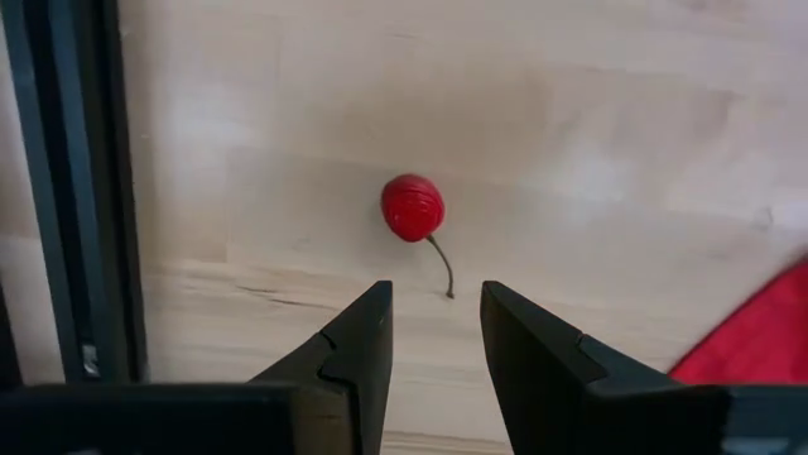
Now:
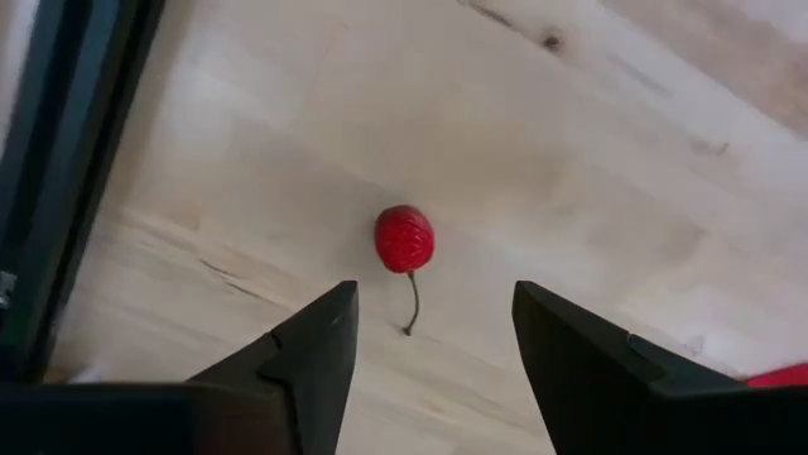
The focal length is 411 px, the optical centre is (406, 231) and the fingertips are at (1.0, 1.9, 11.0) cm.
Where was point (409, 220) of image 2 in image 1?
[411, 188]
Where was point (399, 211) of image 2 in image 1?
[399, 182]
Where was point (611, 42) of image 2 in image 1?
out of view
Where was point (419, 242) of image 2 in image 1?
[426, 206]
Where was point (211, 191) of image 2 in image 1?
[226, 222]
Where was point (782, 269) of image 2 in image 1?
out of view
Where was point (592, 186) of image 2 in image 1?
[588, 90]
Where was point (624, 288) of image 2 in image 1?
[660, 185]
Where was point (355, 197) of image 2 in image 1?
[356, 183]
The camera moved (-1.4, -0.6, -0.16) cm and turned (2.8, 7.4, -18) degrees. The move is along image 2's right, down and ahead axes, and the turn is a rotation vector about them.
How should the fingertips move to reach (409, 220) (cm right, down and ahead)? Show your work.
Same point in image 1: (411, 188)
Lens distortion: small
Corrected for the turn = (411, 188) rotated by (-2.8, -7.4, 18) degrees = (369, 203)
Shift in x = 369 - 409 = -40 px
Pixels from centre = 369 - 406 = -37 px
Depth = (focal length * move right - pixels from centre * move ahead) / shift = (411 * (-1.4) - (-37) * (-0.16)) / (-40) = (-575.4 - 5.92) / (-40) = -581.32 / (-40) = 14.5 cm
Right of the camera = (x - centre x) * depth / focal length = (409 - 406) * 14.5 / 411 = 0.1 cm
Down from the camera = (y - centre y) * depth / focal length = (220 - 231) * 14.5 / 411 = -0.4 cm
From the fingertips = (right, down, depth) - fingertips = (0.1, -0.4, 14.5) - (1.0, 1.9, 11.0) = (-0.9, -2.3, 3.5) cm
Between the fingers? no
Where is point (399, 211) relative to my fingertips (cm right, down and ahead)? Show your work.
Same point in image 1: (399, 182)
Lens distortion: small
Corrected for the turn = (399, 182) rotated by (-2.8, -7.4, 18) degrees = (359, 194)
Shift in x = 359 - 399 = -40 px
Pixels from centre = 359 - 406 = -47 px
Depth = (focal length * move right - pixels from centre * move ahead) / shift = (411 * (-1.4) - (-47) * (-0.16)) / (-40) = (-575.4 - 7.52) / (-40) = -582.92 / (-40) = 14.6 cm
Right of the camera = (x - centre x) * depth / focal length = (399 - 406) * 14.6 / 411 = -0.2 cm
Down from the camera = (y - centre y) * depth / focal length = (211 - 231) * 14.6 / 411 = -0.7 cm
From the fingertips = (right, down, depth) - fingertips = (-0.2, -0.7, 14.6) - (1.0, 1.9, 11.0) = (-1.2, -2.6, 3.6) cm
Between the fingers? no
